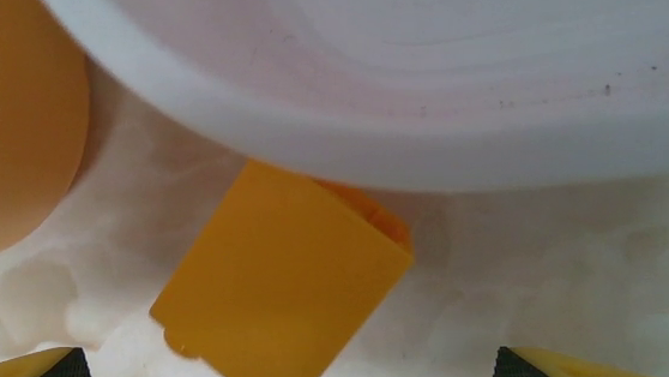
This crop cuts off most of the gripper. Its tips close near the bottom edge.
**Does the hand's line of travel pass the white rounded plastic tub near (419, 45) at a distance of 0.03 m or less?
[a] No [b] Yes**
[a] No

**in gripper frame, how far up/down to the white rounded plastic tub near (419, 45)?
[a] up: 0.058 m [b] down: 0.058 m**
[a] up: 0.058 m

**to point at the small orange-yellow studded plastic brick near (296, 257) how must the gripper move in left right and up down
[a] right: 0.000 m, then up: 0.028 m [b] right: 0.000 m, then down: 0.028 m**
[a] right: 0.000 m, then up: 0.028 m

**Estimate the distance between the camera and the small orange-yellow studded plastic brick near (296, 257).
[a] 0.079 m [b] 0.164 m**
[a] 0.079 m

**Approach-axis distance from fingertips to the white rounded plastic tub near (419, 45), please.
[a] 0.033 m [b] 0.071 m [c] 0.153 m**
[a] 0.033 m

